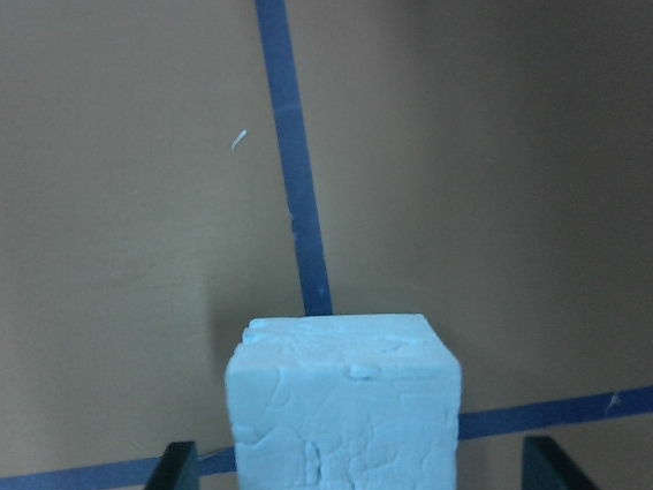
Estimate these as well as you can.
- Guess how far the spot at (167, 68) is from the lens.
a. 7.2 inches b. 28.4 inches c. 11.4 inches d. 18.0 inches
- a
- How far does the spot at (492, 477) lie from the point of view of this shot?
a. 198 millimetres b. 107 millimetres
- a
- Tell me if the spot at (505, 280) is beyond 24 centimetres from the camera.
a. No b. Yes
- a
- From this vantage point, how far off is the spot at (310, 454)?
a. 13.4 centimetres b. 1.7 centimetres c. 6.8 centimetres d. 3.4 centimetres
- a
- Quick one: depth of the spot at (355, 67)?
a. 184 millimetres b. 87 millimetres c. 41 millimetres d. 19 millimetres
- a
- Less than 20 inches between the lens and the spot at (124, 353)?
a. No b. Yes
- b
